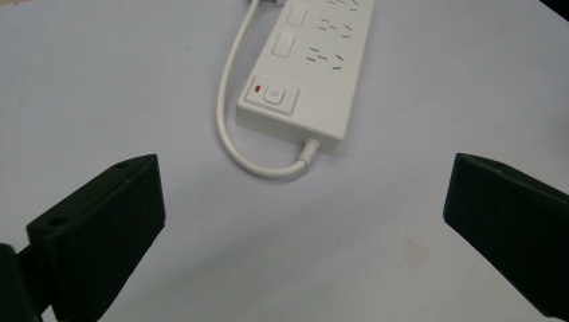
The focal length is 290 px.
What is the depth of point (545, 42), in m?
0.360
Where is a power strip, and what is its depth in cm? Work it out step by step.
Location: (297, 95)
Opposite edges: (259, 56), (357, 78)
Apparent size = sqrt((357 - 259)^2 + (78 - 56)^2) = 100 px
Actual size ≈ 8.5 cm
Distance = focal length * actual size / apparent size = 290 * 8.5 / 100 = 24.6 cm
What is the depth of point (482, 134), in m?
0.270
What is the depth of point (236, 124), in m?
0.237
